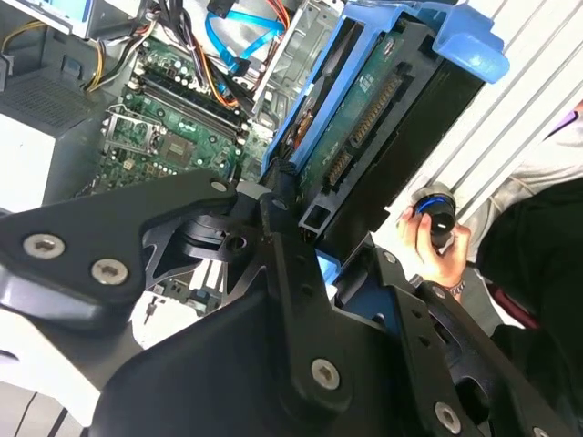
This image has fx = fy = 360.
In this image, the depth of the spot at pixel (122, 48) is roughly 43.9 cm.
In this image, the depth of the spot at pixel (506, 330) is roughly 75.2 cm.
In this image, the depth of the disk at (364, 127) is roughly 10.9 cm.
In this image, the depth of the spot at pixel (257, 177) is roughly 51.9 cm.
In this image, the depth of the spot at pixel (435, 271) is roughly 55.6 cm.
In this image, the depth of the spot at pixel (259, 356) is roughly 7.0 cm.
